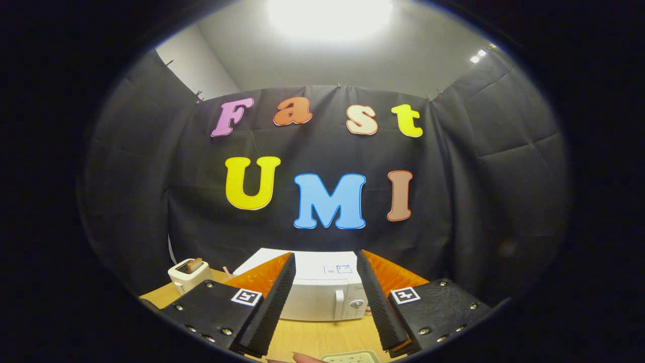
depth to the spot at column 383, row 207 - 78.2cm.
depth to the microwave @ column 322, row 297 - 37.1cm.
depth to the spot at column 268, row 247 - 72.7cm.
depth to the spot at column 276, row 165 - 78.7cm.
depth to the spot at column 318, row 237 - 74.2cm.
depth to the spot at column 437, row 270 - 70.5cm.
